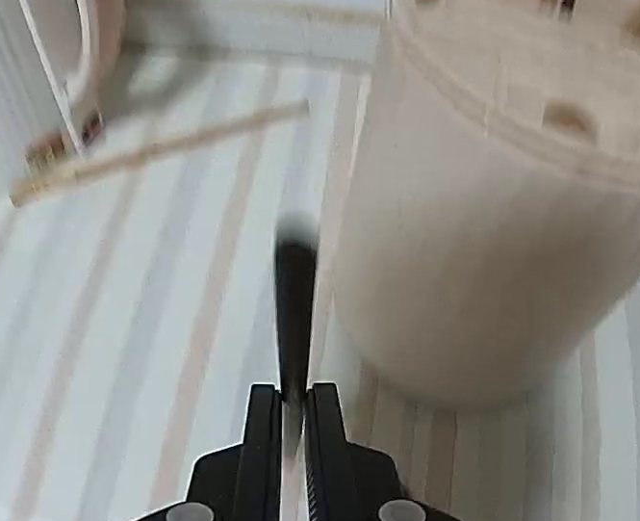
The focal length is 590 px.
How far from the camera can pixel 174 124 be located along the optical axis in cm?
43.1

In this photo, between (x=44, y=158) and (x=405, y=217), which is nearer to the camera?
(x=405, y=217)

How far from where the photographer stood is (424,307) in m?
0.254

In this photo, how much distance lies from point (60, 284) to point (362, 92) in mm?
272

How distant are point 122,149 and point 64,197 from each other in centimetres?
5.8

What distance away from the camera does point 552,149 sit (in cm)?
16.4

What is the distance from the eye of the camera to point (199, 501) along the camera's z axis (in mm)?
86

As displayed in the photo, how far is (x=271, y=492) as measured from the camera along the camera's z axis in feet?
0.288

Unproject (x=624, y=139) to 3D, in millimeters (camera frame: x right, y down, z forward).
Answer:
(98, -38, 169)

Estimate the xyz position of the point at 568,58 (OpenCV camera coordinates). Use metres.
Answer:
(0.088, -0.070, 0.186)

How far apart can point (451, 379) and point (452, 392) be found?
0.016 metres

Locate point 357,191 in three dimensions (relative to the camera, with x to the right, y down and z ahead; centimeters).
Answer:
(1.7, -3.2, 27.0)

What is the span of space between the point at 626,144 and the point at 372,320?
0.537ft

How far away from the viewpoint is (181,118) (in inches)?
17.15

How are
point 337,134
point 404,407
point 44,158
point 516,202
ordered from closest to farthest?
point 516,202 → point 404,407 → point 44,158 → point 337,134

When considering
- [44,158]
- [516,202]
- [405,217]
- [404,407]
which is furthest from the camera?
[44,158]

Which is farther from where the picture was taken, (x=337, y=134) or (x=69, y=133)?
(x=337, y=134)

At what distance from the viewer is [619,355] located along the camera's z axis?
1.149 feet

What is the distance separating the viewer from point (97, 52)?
1.051ft

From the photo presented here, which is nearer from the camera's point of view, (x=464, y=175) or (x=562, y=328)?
(x=464, y=175)

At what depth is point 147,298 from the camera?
0.356m

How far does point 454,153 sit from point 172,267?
0.762 ft

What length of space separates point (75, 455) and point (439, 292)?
8.63 inches
